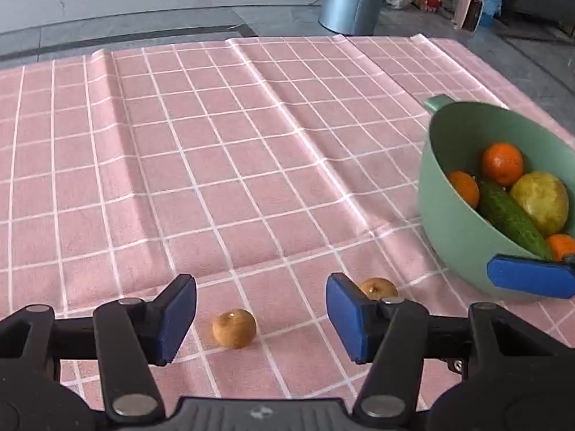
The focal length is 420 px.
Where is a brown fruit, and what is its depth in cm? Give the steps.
Location: (231, 328)
Opposite edges: (212, 328), (256, 328)
Size in the image = 256 - 212 = 44 px
True size ≈ 2.6 cm
Depth = focal length · true size / size in the image = 420 · 2.6 / 44 = 24.8 cm
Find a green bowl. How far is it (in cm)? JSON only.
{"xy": [464, 241], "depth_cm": 26.0}
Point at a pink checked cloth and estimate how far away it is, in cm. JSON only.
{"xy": [257, 167], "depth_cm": 36.5}
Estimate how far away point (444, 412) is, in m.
0.06
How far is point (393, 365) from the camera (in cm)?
7.1
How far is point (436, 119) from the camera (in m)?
0.32
